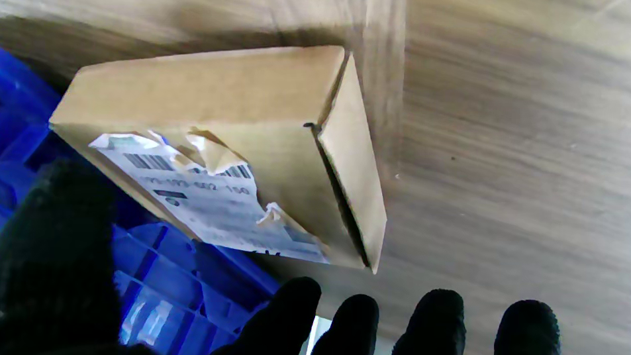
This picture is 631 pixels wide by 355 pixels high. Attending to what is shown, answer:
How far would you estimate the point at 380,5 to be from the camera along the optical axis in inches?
3.75

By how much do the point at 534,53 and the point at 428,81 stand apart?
0.028 meters

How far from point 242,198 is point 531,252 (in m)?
0.140

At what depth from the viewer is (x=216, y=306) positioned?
23.3 centimetres

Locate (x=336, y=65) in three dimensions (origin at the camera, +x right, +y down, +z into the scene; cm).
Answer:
(0.6, -3.2, 10.4)

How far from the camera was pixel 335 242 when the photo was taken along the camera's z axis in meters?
0.150

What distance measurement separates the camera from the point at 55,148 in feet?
0.505

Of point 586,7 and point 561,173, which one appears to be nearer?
point 586,7

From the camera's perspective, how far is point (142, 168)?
0.463 ft

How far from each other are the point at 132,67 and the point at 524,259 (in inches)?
7.71

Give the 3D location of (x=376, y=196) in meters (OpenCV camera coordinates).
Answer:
(0.025, 0.008, 0.152)

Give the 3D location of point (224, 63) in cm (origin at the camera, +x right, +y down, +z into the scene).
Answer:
(-2.9, -3.7, 11.7)

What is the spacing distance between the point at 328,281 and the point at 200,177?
18.6 cm

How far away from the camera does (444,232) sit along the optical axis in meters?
0.181

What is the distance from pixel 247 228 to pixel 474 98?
10.7 cm

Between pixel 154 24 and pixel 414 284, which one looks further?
pixel 414 284

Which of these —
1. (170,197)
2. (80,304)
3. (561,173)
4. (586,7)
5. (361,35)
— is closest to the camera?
(80,304)

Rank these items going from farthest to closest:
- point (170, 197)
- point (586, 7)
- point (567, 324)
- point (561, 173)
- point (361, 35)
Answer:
point (567, 324)
point (170, 197)
point (561, 173)
point (361, 35)
point (586, 7)

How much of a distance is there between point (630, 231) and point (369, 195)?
104 millimetres

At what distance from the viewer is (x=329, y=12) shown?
101 mm

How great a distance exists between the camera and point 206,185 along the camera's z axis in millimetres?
139

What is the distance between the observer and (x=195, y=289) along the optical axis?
219 mm

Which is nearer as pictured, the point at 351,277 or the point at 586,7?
the point at 586,7
